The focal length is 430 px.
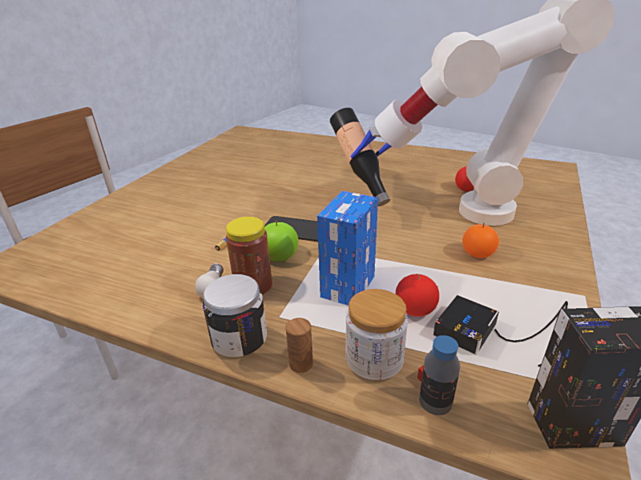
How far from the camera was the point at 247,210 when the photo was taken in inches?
42.10

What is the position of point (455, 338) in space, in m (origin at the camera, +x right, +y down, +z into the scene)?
(0.207, 0.150, 0.662)

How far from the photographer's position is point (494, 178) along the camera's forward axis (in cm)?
91.8

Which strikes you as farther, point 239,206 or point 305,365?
point 239,206

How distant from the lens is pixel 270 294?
791mm

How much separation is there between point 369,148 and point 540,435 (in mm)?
617

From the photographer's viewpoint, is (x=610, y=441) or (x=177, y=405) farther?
(x=177, y=405)

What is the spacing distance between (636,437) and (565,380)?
1.205m

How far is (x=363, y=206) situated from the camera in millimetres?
709

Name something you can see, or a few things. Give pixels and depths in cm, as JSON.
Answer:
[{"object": "box", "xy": [347, 246], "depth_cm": 69.0}, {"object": "bottle", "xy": [364, 158], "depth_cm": 92.1}, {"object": "jar", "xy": [249, 250], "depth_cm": 72.5}]

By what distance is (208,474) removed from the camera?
1283 millimetres

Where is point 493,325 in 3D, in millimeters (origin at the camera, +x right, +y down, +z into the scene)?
(274, 135, 685)

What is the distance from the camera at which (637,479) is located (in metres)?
1.235

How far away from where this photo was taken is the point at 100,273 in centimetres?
86.2

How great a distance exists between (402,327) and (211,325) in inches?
10.89

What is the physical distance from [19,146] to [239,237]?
3.948 ft

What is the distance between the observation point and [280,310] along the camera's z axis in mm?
752

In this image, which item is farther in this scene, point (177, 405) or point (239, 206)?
point (177, 405)
